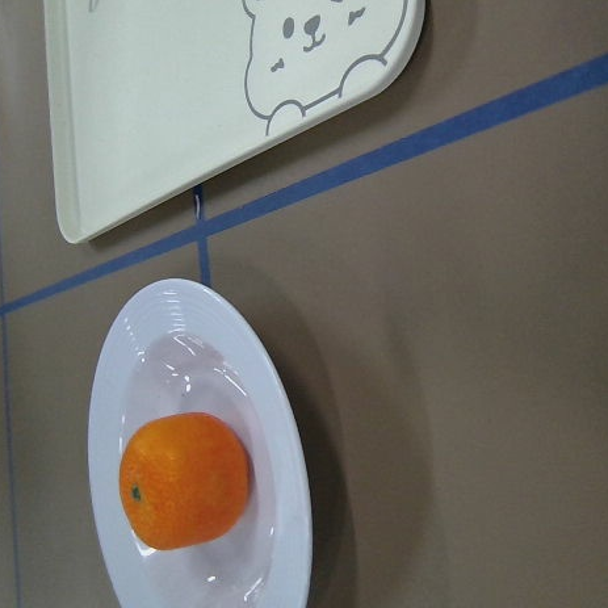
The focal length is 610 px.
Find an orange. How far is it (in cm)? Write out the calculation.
Position in the image: (184, 470)
Edges: (120, 493), (247, 466)
Size in the image = √((247 − 120)² + (493 − 466)²) = 130 px
Physical size ≈ 6.8 cm
Depth = focal length × physical size ÷ size in the image = 610 × 6.8 ÷ 130 = 31.9 cm
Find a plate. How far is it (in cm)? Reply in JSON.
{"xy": [181, 352], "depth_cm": 35.4}
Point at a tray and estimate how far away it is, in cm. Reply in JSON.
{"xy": [181, 76], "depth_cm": 38.8}
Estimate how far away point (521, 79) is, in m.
0.22
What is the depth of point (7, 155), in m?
0.64
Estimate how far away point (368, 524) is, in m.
0.28
